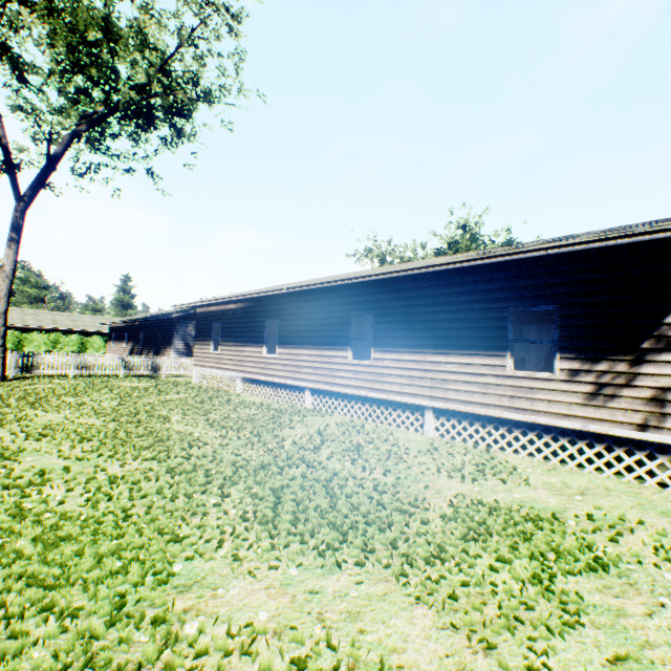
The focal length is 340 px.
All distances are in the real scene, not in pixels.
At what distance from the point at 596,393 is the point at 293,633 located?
23.2ft

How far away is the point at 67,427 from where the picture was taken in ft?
26.2

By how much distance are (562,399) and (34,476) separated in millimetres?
9729

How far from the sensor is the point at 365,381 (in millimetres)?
10812

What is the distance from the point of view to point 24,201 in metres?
16.2

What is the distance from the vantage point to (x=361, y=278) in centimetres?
962

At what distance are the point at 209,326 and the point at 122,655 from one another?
17.5m

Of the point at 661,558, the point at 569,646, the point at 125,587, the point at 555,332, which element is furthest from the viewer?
the point at 555,332

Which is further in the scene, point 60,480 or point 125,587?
point 60,480

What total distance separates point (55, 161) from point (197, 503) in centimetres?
2065

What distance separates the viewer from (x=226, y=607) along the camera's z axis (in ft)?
9.20

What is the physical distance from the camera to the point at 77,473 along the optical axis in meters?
5.38

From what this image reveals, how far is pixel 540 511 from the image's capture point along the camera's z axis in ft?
16.0

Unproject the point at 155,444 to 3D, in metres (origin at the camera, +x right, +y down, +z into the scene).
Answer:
(-3.67, 2.21, 6.85)

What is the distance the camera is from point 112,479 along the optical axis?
16.7 ft

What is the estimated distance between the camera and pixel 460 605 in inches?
116

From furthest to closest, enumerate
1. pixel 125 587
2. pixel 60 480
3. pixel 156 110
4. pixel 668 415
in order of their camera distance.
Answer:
1. pixel 156 110
2. pixel 668 415
3. pixel 60 480
4. pixel 125 587

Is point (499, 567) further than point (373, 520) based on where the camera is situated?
No

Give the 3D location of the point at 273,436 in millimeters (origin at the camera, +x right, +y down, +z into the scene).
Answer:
(-1534, 2488, 8250)

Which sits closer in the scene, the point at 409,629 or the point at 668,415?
the point at 409,629

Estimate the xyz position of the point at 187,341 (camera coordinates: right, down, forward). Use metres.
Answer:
(-12.21, 0.47, 27.61)

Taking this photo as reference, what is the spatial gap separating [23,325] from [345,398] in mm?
44450

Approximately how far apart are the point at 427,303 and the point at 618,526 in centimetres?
622
